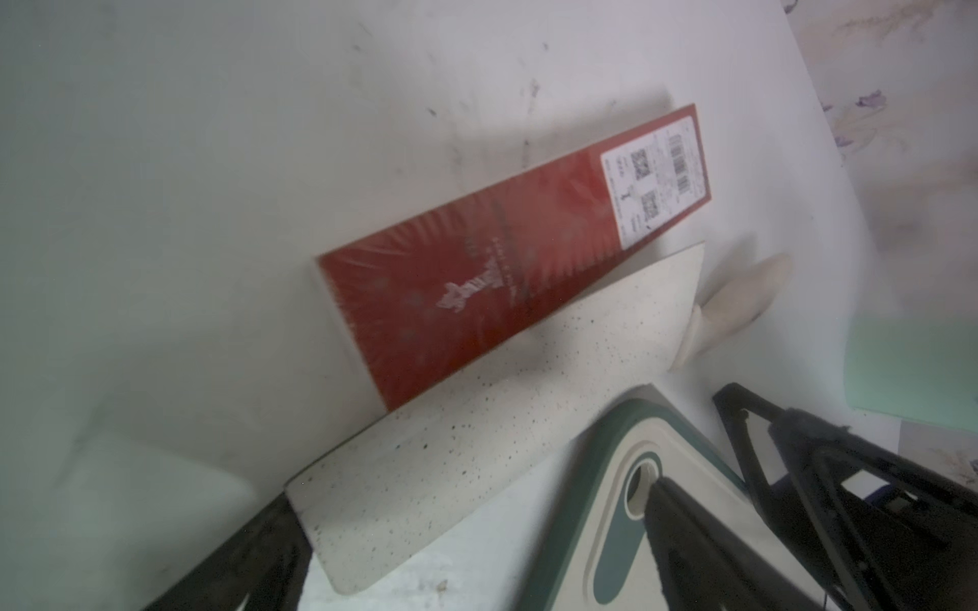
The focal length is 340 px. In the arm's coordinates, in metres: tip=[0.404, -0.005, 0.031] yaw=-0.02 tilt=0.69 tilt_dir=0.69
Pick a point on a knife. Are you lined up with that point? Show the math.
Knife: pixel (476, 439)
Going straight down, the gripper lands at: (453, 463)
Gap right in the picture: about 0.008 m
Gap up in the picture: about 0.005 m
Picture right, in the arm's axes = (cos(yaw), sin(yaw)) = (cos(-0.02), sin(-0.02)) = (1.000, -0.020)
Picture up, in the arm's axes = (-sin(yaw), cos(yaw)) = (0.020, 1.000)
Move = gap right * picture right + gap up * picture up = 0.008 * (1.000, -0.020) + 0.005 * (0.020, 1.000) = (0.008, 0.005) m
New position = tip + move = (0.404, -0.005) + (0.008, 0.005) = (0.412, 0.000) m
Length of the move = sqrt(0.008^2 + 0.005^2) = 0.009 m
Lined up (within 0.02 m)? 0.009 < 0.02, so yes
